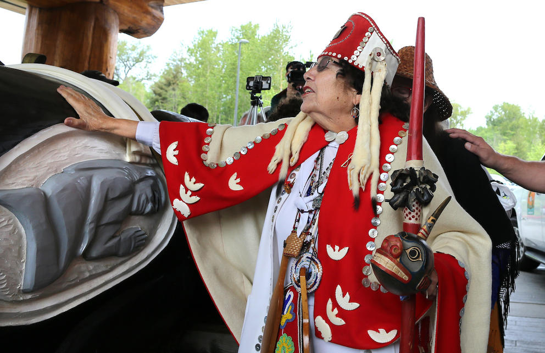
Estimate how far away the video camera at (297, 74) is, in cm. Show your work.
Edge pixels: (294, 60), (294, 84)
Physical size ≈ 14.5 cm
Apparent size = 84 − 60 = 24 px
Focal length ≈ 450 px
Depth = focal length × physical size ÷ apparent size = 450 × 14.5 ÷ 24 = 271.9 cm
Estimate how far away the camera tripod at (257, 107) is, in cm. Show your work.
Edge pixels: (259, 92), (254, 124)
Physical size ≈ 27.2 cm
Apparent size = √((259 − 254)² + (124 − 92)²) = 32 px
Depth = focal length × physical size ÷ apparent size = 450 × 27.2 ÷ 32 = 382.5 cm
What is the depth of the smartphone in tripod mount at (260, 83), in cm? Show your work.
Edge pixels: (245, 84), (271, 84)
Physical size ≈ 20.8 cm
Apparent size = 271 − 245 = 26 px
Depth = focal length × physical size ÷ apparent size = 450 × 20.8 ÷ 26 = 360.0 cm
